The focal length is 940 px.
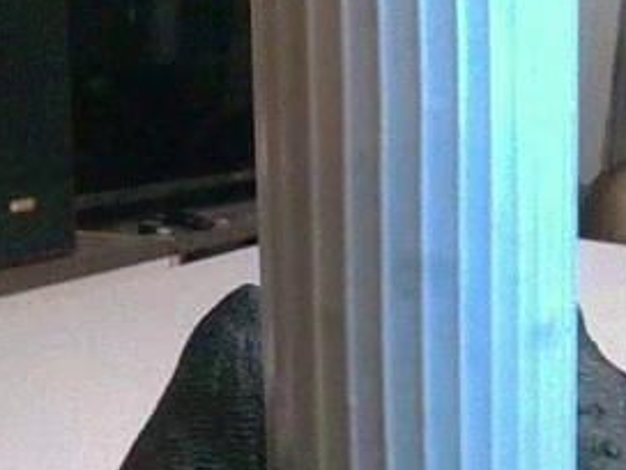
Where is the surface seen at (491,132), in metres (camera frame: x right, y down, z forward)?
(0.011, -0.006, 0.059)

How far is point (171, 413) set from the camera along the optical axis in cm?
7.2

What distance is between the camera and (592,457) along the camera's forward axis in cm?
6.8

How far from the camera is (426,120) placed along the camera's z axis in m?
0.059

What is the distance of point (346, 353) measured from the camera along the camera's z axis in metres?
0.060

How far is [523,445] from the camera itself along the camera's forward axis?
60 millimetres

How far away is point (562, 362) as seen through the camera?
0.063m

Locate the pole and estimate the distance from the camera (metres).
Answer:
[410, 176], 0.059 metres

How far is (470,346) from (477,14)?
0.069 ft

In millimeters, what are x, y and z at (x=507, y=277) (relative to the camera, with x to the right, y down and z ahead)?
(13, 3, 60)

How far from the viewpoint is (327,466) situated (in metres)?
0.061

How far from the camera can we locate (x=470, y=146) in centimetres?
5.9
